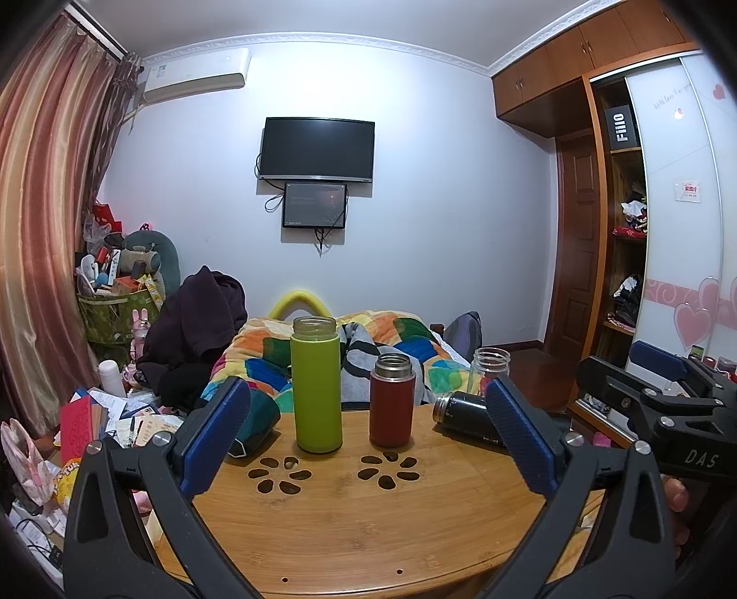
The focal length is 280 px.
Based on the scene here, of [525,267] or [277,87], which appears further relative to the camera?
[525,267]

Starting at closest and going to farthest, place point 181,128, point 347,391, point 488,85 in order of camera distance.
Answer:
1. point 347,391
2. point 181,128
3. point 488,85

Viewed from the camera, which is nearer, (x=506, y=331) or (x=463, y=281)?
(x=463, y=281)

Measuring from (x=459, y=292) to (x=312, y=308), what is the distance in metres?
1.096

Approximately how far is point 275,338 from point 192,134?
5.522 feet

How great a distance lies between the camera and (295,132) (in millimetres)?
1577

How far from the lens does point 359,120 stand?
5.387 ft

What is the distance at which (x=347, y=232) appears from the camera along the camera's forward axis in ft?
6.065

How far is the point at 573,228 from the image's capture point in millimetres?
1946

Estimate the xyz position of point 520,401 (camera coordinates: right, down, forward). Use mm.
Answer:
(54, 37, 87)

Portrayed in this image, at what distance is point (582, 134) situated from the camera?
5.264ft

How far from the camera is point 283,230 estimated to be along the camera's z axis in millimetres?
1759

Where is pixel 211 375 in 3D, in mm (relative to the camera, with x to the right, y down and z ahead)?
(-460, 227, 713)

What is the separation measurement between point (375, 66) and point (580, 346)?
277.4cm

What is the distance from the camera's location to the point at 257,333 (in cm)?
91.8

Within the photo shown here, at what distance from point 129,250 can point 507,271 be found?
9.499 feet

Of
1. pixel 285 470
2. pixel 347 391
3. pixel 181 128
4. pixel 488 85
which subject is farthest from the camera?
pixel 488 85

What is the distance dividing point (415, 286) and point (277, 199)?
3.726 feet

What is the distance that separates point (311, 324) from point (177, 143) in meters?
2.063

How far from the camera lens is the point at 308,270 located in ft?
6.064

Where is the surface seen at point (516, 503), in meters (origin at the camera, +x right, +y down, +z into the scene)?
(0.165, 0.232, 0.224)

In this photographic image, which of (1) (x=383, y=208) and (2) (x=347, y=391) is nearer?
(2) (x=347, y=391)

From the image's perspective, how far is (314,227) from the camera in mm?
1747
